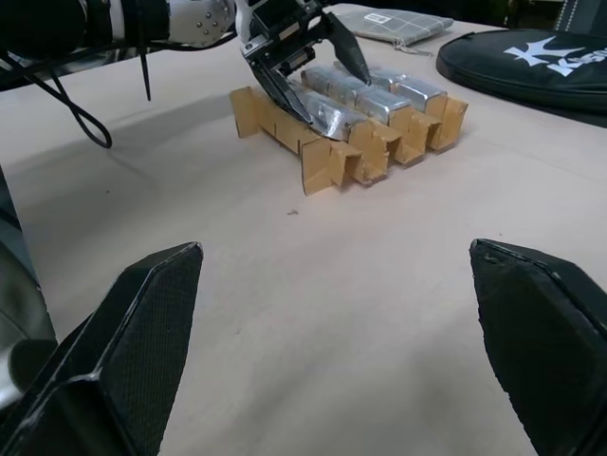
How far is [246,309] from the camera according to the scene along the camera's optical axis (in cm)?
23.4

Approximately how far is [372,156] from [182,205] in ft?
0.552

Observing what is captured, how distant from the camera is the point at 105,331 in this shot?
0.060 meters

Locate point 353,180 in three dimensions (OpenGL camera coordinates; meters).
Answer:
(0.048, 0.039, -0.333)

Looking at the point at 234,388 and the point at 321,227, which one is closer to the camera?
the point at 234,388

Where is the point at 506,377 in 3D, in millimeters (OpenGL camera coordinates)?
(45, -33, -80)

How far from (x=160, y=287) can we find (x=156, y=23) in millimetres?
345

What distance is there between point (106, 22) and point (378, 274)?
30.1 cm

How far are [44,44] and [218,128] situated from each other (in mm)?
184

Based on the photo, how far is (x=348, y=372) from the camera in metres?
0.195

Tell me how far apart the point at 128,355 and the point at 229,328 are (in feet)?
0.552

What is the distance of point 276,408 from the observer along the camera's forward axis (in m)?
0.184

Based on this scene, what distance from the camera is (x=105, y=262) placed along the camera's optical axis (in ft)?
0.915

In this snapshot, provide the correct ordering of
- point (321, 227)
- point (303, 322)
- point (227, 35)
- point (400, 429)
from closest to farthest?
point (400, 429) → point (303, 322) → point (321, 227) → point (227, 35)

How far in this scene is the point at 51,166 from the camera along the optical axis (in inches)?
15.79

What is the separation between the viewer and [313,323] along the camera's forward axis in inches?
8.70

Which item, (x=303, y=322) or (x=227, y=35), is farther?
(x=227, y=35)

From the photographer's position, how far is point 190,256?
0.093 metres

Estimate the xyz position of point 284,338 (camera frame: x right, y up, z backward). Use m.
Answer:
(-0.009, -0.065, -0.215)

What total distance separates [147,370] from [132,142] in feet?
1.351

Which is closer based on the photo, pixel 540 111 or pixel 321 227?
pixel 321 227

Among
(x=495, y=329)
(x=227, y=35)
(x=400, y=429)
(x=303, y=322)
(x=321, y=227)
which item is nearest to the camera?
(x=495, y=329)

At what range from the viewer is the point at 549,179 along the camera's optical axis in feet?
1.025
